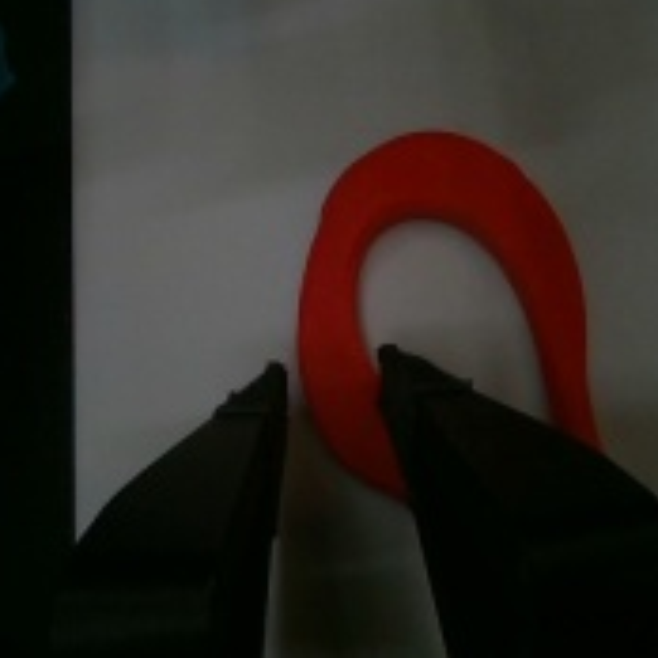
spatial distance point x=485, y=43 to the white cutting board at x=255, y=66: 7 centimetres
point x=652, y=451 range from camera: 14 centimetres
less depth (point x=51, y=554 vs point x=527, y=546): Point x=527, y=546
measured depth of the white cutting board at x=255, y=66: 18 centimetres
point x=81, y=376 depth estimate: 17 centimetres
